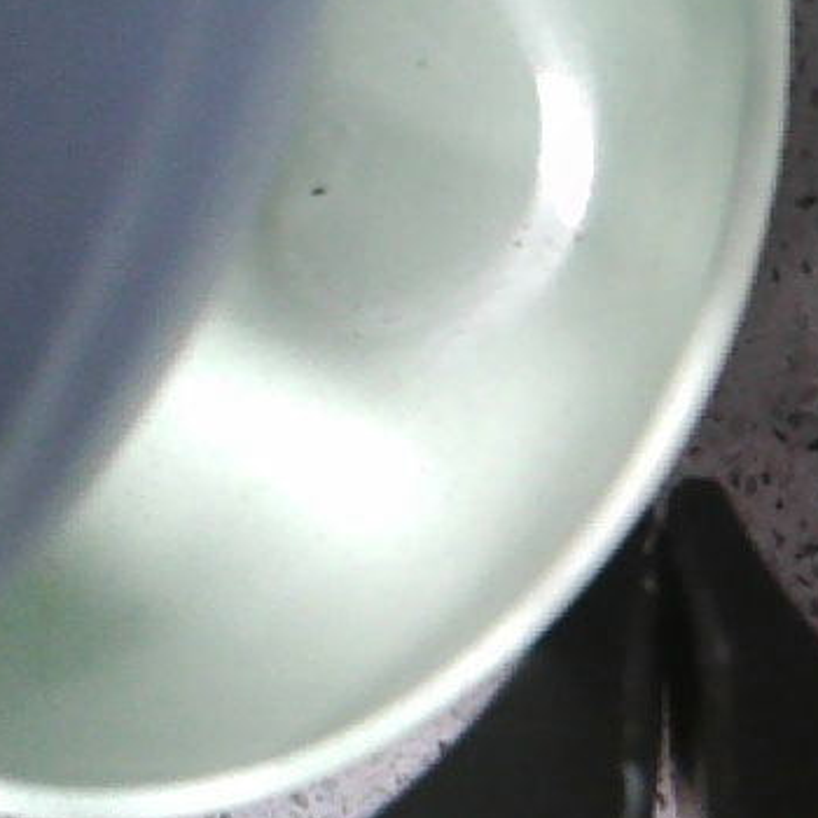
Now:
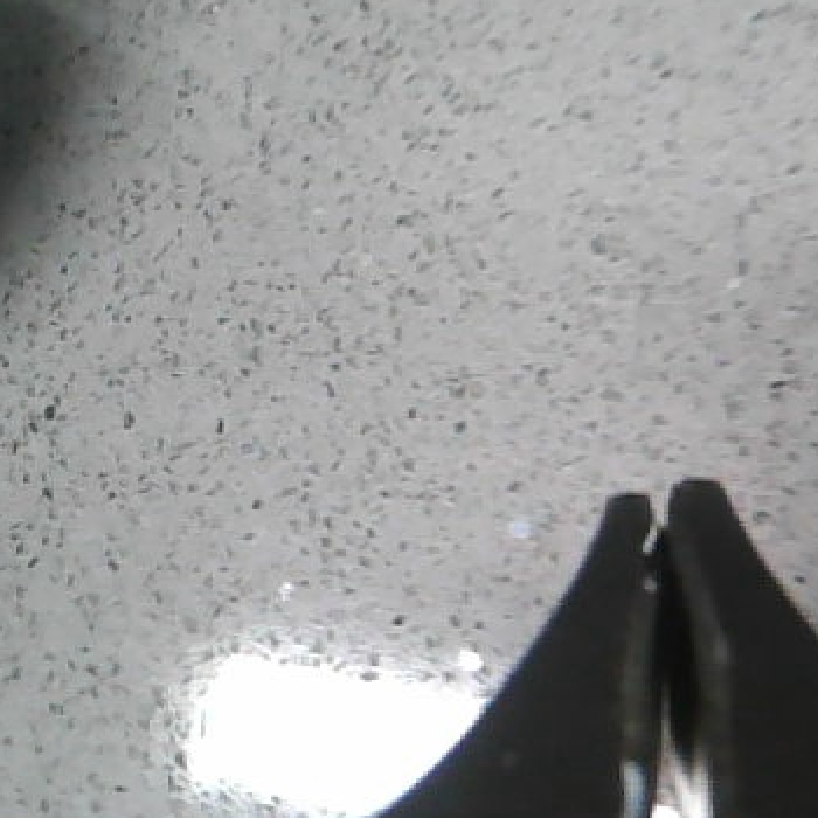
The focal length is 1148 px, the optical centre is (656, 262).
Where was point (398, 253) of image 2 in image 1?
out of view
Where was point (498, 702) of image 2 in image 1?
on the gripper
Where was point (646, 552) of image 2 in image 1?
on the gripper
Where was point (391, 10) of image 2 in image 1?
out of view
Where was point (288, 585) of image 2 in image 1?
out of view
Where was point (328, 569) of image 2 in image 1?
out of view
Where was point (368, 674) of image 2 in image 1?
out of view
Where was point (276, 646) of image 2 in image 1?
out of view
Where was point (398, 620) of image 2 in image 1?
out of view
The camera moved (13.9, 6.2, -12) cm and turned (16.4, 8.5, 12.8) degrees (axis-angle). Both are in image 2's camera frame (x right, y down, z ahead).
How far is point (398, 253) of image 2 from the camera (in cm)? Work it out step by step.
In image 1: out of view, so can't triangulate
Depth by eye ≈ 23.9 cm
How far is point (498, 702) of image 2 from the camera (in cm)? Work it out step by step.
In image 1: it moves with the camera, so can't triangulate
Depth by eye ≈ 7.7 cm
